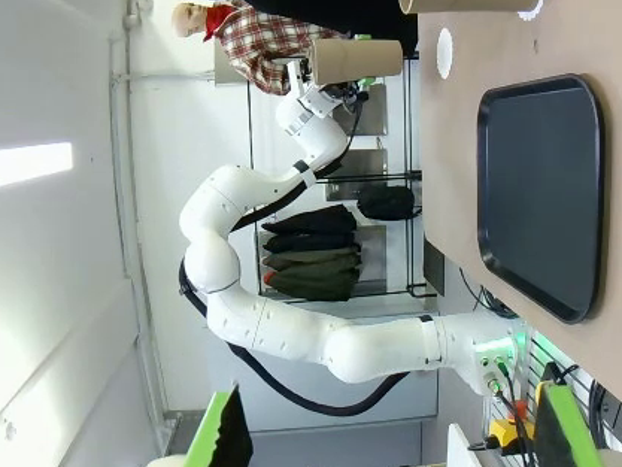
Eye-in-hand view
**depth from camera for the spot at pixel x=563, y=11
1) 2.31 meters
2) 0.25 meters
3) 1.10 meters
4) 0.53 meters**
4

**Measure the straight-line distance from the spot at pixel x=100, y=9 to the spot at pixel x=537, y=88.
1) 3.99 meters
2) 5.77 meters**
1

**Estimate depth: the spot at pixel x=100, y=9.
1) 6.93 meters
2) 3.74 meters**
2

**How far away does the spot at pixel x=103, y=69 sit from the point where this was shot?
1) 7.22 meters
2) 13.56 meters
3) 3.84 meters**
3

